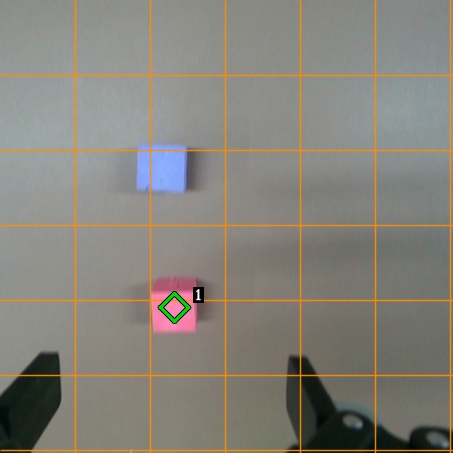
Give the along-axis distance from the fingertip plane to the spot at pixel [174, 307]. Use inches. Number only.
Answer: 14.3
